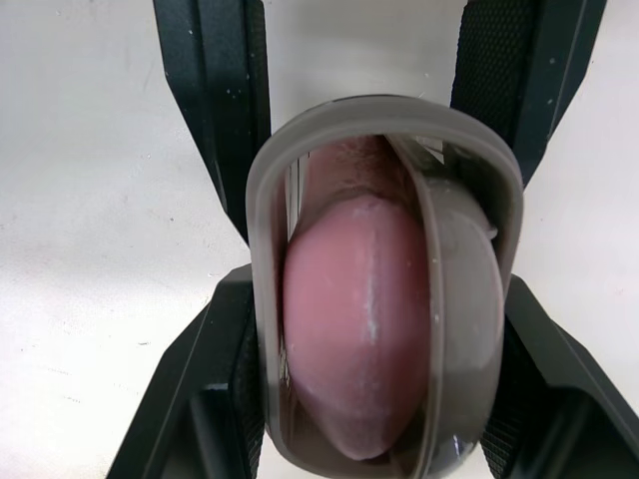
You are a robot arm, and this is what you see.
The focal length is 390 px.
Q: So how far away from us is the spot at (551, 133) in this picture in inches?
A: That's 3 inches.
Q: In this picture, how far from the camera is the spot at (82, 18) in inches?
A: 5 inches.
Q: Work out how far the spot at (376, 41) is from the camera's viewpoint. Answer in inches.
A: Around 4 inches.
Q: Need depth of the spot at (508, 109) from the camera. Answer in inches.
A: Around 3 inches.
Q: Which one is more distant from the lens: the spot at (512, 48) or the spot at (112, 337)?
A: The more distant is the spot at (112, 337).
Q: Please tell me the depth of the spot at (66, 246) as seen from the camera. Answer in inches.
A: About 5 inches from the camera.
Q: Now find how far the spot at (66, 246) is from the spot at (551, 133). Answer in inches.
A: Around 6 inches, point to point.
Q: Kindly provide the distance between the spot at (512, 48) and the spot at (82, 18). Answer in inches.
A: Around 5 inches.
